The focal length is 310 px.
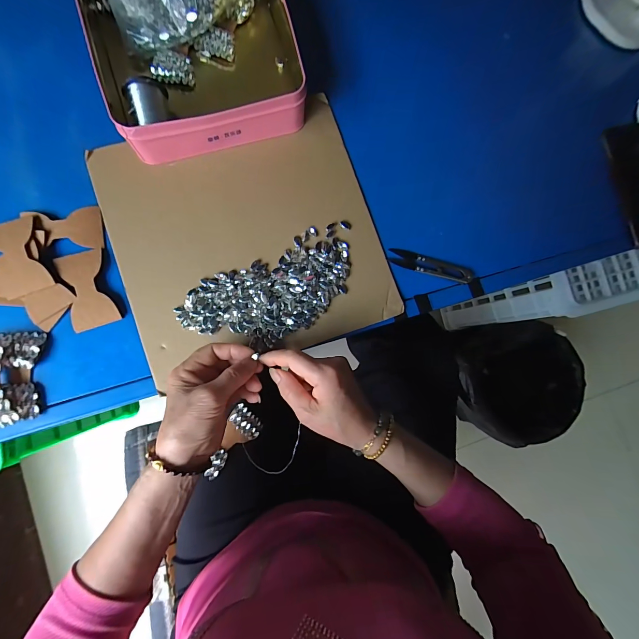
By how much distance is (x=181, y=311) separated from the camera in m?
0.345

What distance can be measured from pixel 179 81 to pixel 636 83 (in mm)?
668

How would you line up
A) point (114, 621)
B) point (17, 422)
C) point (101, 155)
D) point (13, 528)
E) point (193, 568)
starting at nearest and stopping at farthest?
point (114, 621), point (17, 422), point (101, 155), point (193, 568), point (13, 528)

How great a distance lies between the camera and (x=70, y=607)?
0.237m

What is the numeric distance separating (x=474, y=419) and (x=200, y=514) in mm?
682

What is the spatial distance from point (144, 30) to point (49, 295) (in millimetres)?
317

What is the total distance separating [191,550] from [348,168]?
1.693 feet

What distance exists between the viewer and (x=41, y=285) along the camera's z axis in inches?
12.84

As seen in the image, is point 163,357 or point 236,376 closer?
point 236,376

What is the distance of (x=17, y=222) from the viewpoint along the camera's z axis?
332mm

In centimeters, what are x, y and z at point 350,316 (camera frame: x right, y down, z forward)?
(3.6, -0.4, 36.7)

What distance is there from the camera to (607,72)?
1.687ft

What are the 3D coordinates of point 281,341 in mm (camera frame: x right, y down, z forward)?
(-42, 25, 351)

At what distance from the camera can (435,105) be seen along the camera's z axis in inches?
23.05

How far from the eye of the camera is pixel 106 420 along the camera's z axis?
2.268 ft

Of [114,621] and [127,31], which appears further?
[127,31]

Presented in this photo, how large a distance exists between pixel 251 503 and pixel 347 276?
30.6 centimetres

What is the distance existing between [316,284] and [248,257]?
0.280ft

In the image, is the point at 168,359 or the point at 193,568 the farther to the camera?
the point at 193,568

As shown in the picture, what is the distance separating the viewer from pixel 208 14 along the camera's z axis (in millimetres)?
349

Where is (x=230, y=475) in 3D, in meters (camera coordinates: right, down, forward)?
(-0.112, 0.194, 0.391)

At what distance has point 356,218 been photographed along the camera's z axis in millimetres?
377

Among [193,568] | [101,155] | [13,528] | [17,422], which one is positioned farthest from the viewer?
[13,528]
